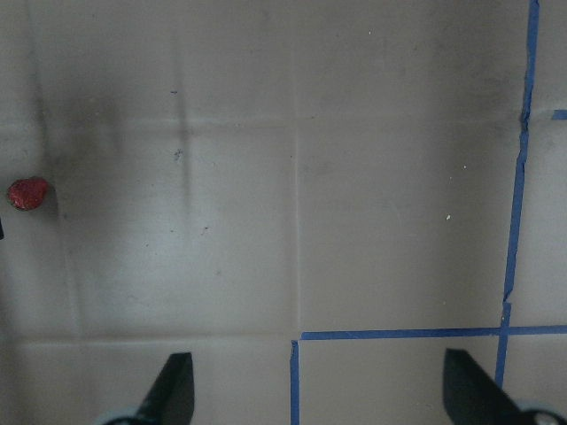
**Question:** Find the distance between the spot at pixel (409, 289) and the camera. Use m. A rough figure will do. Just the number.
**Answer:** 0.45

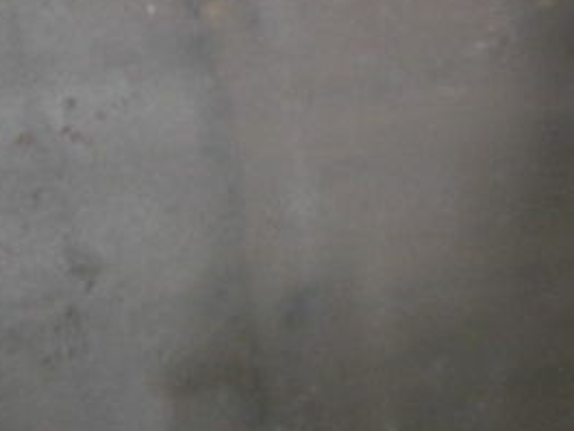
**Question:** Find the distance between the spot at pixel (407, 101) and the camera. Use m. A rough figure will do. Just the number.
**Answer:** 0.14

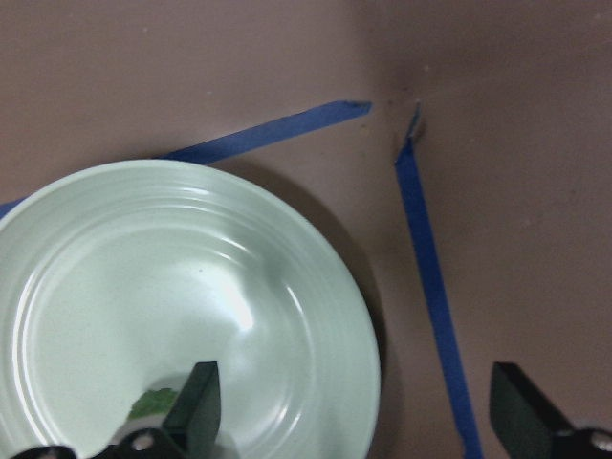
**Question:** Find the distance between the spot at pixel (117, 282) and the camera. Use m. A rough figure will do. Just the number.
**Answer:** 0.21

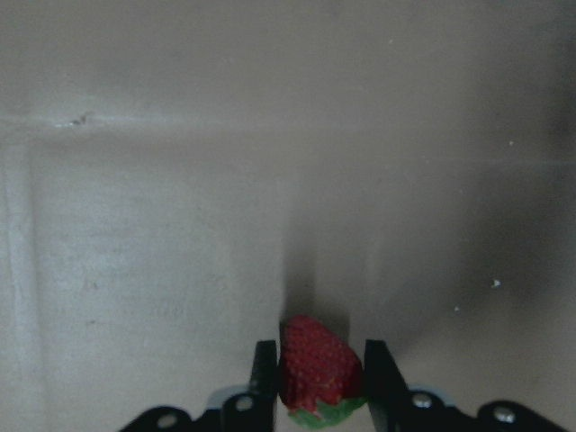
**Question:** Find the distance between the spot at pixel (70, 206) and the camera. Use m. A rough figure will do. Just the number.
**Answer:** 0.15

